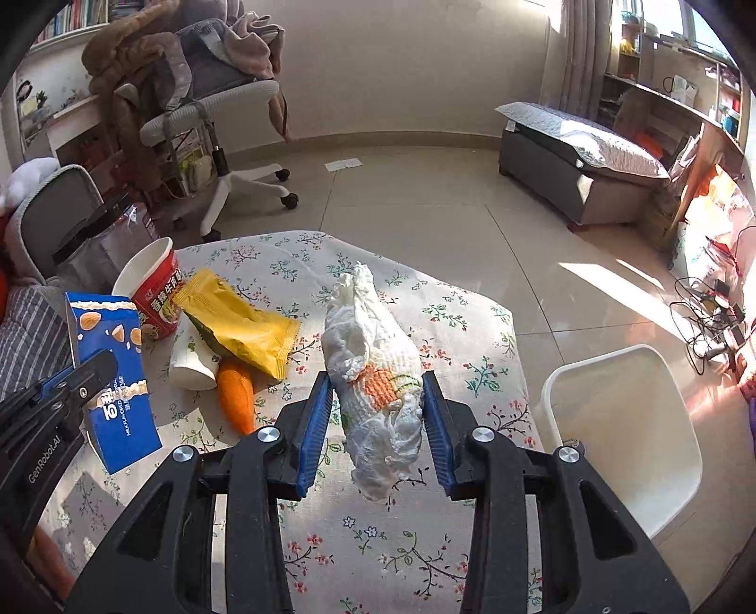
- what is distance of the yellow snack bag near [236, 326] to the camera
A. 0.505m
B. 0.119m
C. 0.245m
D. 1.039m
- C.
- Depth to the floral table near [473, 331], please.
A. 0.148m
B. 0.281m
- B.
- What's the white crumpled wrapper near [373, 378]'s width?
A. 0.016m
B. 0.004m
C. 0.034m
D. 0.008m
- C.
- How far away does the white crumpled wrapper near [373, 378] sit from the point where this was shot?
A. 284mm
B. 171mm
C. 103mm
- C.
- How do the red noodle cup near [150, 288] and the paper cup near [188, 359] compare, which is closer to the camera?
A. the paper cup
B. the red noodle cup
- A.
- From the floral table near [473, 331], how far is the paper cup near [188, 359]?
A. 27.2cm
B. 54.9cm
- A.
